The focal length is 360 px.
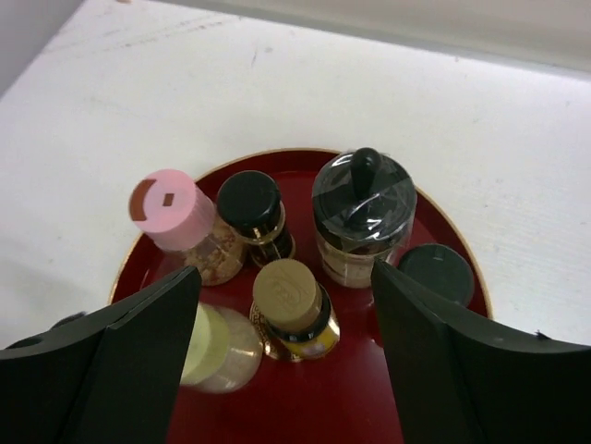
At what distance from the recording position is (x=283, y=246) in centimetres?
28.3

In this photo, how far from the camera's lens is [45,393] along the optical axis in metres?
0.060

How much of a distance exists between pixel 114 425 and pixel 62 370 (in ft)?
0.086

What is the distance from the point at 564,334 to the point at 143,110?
18.22 inches

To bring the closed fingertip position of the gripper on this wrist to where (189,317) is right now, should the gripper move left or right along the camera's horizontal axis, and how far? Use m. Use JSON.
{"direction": "left", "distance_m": 0.036}

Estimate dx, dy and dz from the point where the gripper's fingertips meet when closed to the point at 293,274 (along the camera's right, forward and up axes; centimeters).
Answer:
(0.3, 0.9, -0.2)

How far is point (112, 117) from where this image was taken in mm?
419

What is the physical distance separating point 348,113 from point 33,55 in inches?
17.28

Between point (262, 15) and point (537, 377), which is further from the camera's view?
point (262, 15)

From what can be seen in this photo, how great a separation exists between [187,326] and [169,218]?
10.9 centimetres

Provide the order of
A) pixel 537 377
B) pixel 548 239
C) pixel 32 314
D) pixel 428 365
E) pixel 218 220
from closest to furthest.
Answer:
pixel 537 377 < pixel 428 365 < pixel 218 220 < pixel 548 239 < pixel 32 314

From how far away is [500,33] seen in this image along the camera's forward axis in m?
0.389

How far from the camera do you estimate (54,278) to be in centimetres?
34.4

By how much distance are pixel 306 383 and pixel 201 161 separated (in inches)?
9.37

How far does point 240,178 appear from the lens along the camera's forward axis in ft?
0.775

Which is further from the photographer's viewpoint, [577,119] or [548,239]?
[577,119]

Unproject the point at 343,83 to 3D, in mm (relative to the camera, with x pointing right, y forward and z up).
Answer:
(52, 400, 156)

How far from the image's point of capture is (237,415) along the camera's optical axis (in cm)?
27.6

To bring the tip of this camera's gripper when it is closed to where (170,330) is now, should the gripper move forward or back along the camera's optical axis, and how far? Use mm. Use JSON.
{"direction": "back", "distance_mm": 32}

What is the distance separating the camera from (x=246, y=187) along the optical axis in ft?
0.766

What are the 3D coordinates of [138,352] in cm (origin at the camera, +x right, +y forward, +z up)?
(-4.2, 9.5, -3.3)

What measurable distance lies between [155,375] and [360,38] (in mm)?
431

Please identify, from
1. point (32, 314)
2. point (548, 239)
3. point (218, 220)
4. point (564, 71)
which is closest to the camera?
point (218, 220)

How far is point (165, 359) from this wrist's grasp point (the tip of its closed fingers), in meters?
0.056

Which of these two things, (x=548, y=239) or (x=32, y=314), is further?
(x=32, y=314)

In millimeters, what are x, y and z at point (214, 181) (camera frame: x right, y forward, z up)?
(-78, 345, 41)

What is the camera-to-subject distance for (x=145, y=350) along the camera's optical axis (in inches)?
3.88
